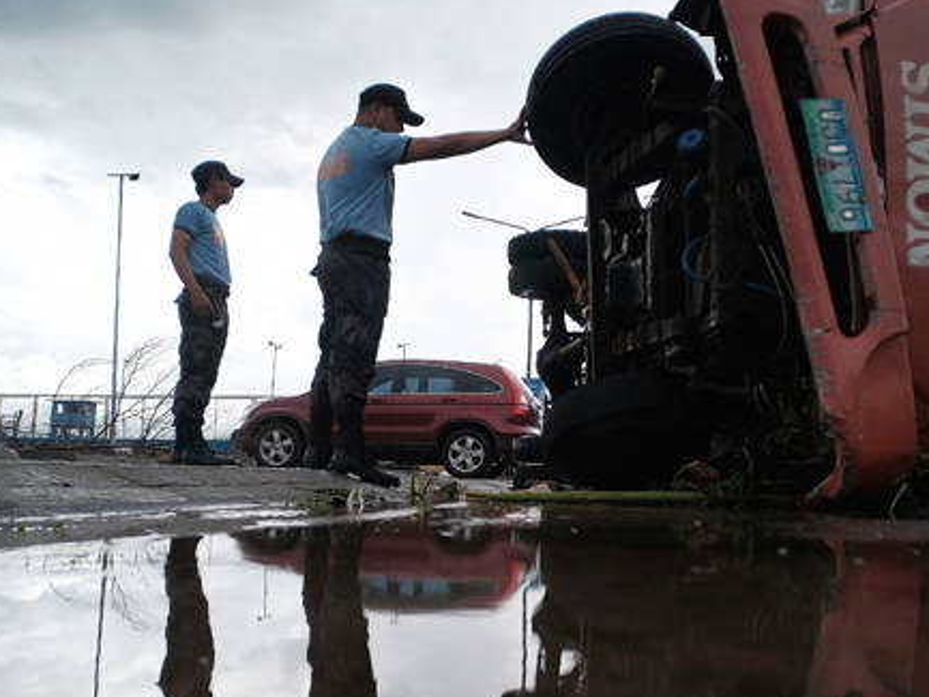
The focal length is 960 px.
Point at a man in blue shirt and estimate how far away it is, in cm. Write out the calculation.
Location: (363, 264)
Opposite edges: (320, 466), (397, 89)
Apparent size = √((397 − 320)² + (466 − 89)²) = 385 px
Physical size ≈ 158.2 cm
Depth = focal length × physical size / apparent size = 960 × 158.2 / 385 = 394.5 cm
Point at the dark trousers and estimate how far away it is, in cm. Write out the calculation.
Location: (348, 333)
Opposite edges: (342, 445), (359, 236)
Apparent size = √((359 − 342)² + (445 − 236)²) = 210 px
Physical size ≈ 85.4 cm
Depth = focal length × physical size / apparent size = 960 × 85.4 / 210 = 390.4 cm
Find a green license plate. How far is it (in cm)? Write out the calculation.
Location: (835, 166)
Opposite edges: (820, 99), (852, 232)
Apparent size = √((852 − 820)² + (232 − 99)²) = 137 px
Physical size ≈ 40.0 cm
Depth = focal length × physical size / apparent size = 960 × 40.0 / 137 = 280.3 cm
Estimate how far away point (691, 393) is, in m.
3.372
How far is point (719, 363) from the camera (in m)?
3.209
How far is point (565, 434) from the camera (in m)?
3.430
